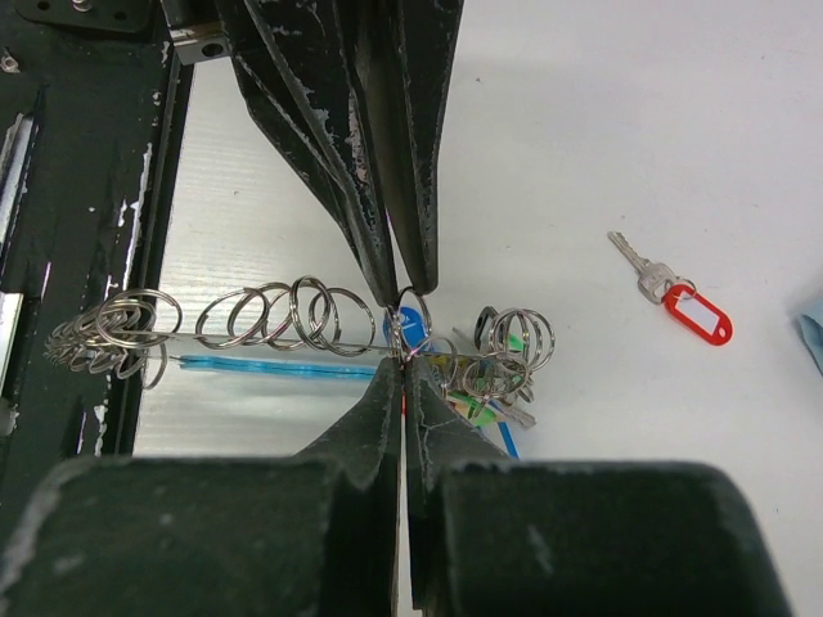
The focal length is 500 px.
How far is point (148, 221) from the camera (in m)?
0.267
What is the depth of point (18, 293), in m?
0.246
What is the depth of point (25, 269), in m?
0.249
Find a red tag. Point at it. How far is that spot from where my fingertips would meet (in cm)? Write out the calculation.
Where the fingertips would meet: pixel (405, 367), depth: about 14.9 cm
Red tag: pixel (687, 305), depth: about 30.4 cm
Ahead = object depth - fingertip depth = 30.4 - 14.9 = 15.5 cm
Right of the fingertips: about 17.0 cm
Down from the fingertips: about -2.0 cm
Straight-line distance = sqrt(ahead^2 + right^2 + down^2) = sqrt(15.5^2 + 17.0^2 + (-2.0)^2) = 23.1 cm
